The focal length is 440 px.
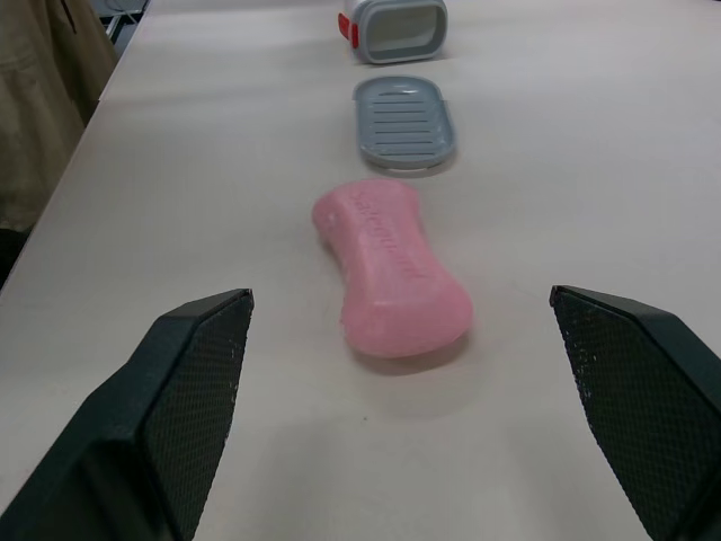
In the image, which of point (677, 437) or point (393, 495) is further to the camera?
point (393, 495)

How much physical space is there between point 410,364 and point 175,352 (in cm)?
11.4

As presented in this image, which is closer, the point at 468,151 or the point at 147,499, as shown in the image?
the point at 147,499

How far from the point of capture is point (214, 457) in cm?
7.8

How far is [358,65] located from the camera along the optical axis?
1.072ft

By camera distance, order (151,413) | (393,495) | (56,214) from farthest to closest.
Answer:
(56,214)
(393,495)
(151,413)

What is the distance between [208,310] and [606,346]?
0.240ft

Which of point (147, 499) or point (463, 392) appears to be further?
point (463, 392)

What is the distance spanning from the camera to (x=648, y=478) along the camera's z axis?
70 millimetres

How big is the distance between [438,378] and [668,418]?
0.335 ft

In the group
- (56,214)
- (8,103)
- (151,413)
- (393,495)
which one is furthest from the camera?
(8,103)

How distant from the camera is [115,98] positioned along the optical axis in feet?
1.01

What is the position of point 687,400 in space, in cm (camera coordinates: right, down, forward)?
(4.5, 1.8, 6.1)

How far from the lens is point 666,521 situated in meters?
0.07

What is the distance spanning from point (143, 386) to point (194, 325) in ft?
0.05

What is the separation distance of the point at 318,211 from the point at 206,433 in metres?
0.13

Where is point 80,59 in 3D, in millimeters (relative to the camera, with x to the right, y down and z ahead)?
(-389, -291, 598)

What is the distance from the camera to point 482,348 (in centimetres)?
17.2

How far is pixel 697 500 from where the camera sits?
0.200ft

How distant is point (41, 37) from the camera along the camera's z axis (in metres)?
0.54

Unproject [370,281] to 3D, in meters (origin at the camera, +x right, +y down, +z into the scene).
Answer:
(0.002, 0.003, 0.160)

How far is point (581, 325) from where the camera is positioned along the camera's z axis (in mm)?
91

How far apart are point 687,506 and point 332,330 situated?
13.1 centimetres
